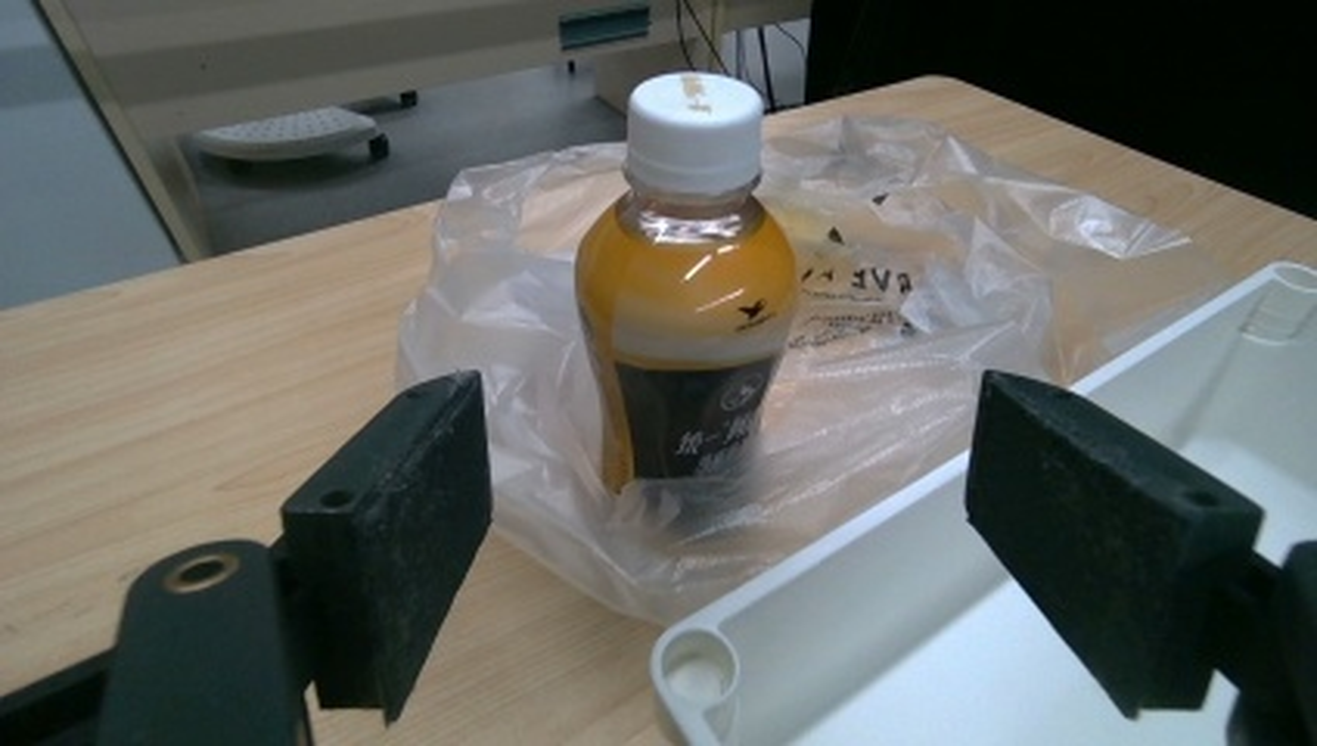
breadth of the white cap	2.9 centimeters
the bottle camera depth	15.4 centimeters
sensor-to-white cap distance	14.2 centimeters
